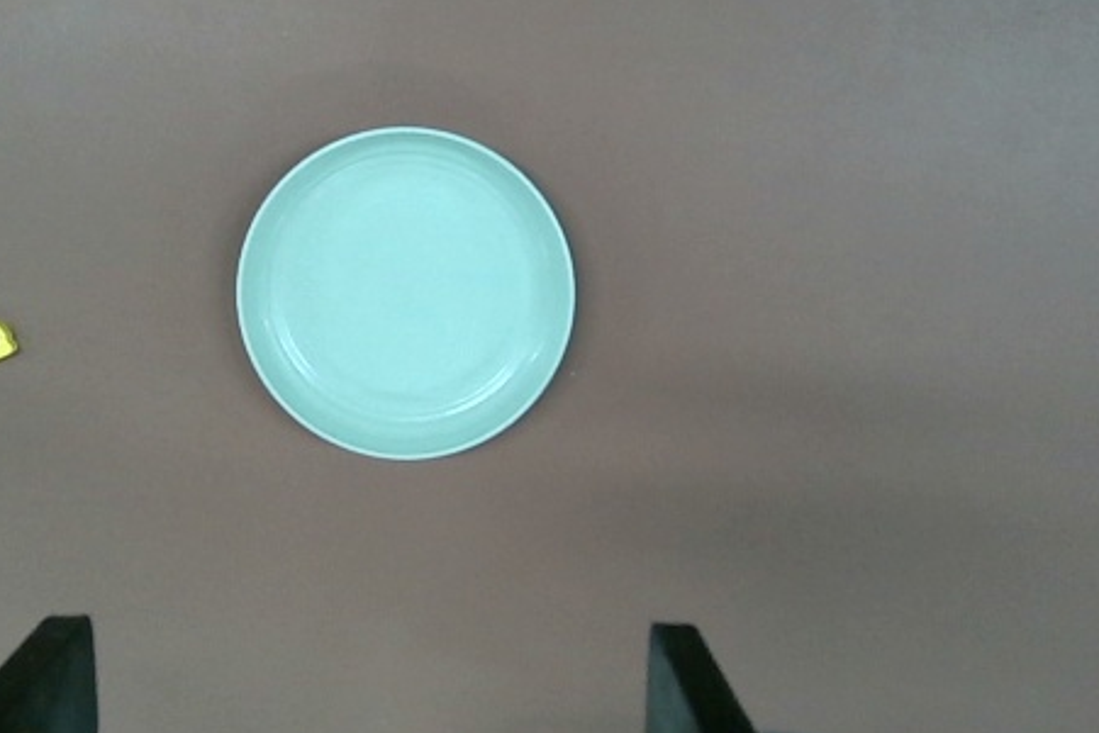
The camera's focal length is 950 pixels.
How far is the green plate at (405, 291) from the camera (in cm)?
56.5
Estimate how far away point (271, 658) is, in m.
0.630
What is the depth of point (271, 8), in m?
0.551
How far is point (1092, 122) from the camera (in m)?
0.557
